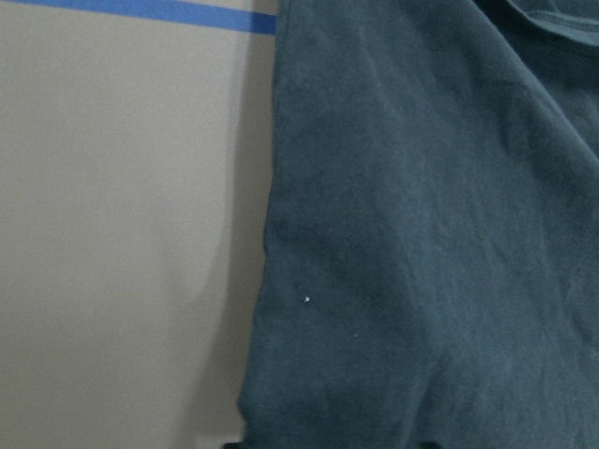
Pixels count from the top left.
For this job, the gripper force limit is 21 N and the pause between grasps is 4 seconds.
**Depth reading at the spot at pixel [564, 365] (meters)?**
0.223 m

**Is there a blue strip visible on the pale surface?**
Yes, a blue strip runs across the pale surface near the top left.

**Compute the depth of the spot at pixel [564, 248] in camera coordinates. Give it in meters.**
0.231 m

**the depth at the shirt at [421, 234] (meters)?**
0.189 m

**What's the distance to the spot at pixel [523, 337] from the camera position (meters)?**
0.214 m

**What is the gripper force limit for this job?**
21 N

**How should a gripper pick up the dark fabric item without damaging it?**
It should pinch a fold of the fabric gently and lift slowly to avoid snagging or stretching it.

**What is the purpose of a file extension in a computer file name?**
A file extension indicates the type of file and helps the computer choose a suitable program to open it.

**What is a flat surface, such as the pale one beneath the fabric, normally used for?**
Supporting objects during work

